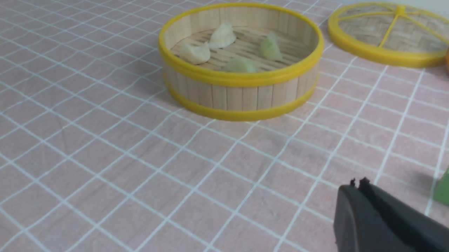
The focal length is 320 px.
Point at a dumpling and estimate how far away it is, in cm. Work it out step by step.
Location: (223, 37)
Opposite edges: (217, 28), (225, 47)
Size in the image = √((225 - 217)² + (47 - 28)²) = 21 px
Actual size ≈ 3.0 cm
Depth = focal length × actual size / size in the image = 320 × 3.0 / 21 = 45.7 cm
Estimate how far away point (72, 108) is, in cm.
43.6
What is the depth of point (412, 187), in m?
0.32
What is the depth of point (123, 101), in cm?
44.4
